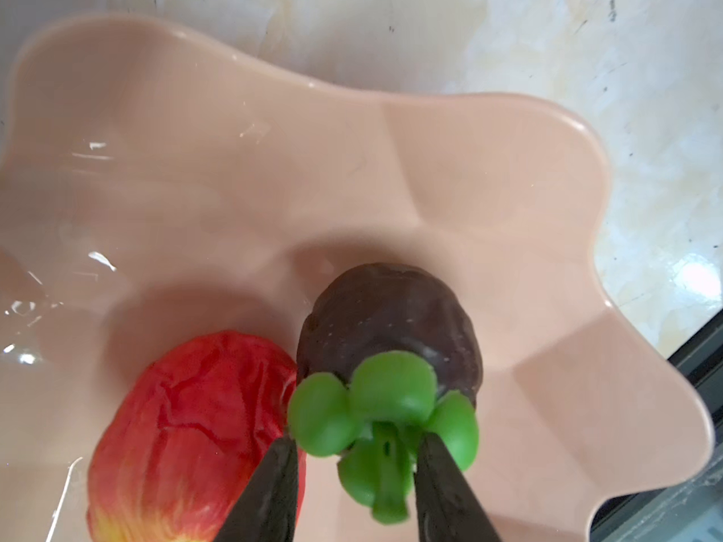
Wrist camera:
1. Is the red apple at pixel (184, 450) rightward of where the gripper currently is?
Nope
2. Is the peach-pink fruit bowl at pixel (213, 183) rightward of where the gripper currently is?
Nope
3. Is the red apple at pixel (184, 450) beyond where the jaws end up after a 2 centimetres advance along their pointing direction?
Nope
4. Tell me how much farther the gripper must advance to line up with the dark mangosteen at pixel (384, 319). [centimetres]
It's 2.3 centimetres.
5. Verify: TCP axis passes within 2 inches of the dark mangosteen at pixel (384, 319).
Yep
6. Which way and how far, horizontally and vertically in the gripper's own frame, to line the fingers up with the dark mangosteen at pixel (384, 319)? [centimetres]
The in-plane displacement from the gripper axis to the dark mangosteen at pixel (384, 319) amounts to 1.0 centimetres to the right and 2.4 centimetres up.
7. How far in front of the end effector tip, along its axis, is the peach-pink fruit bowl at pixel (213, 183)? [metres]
The peach-pink fruit bowl at pixel (213, 183) is 0.049 metres ahead.
